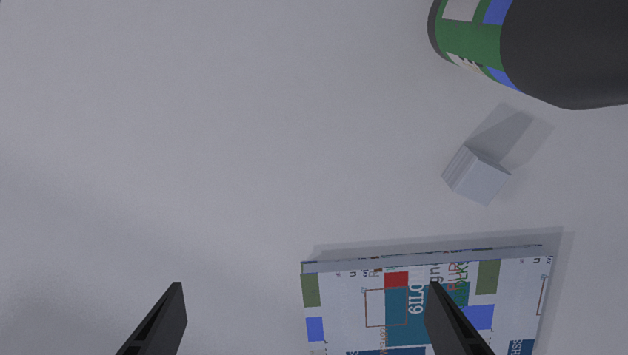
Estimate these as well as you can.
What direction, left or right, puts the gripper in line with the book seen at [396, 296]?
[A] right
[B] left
A
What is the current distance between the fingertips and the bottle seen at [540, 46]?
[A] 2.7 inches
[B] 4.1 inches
B
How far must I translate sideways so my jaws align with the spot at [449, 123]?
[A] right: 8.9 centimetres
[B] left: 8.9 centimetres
A
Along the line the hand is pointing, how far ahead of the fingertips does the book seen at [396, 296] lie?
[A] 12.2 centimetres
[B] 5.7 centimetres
A
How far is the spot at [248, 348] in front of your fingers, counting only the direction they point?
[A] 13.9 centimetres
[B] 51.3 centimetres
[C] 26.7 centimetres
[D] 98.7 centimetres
A
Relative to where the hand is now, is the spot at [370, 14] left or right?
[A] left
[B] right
B
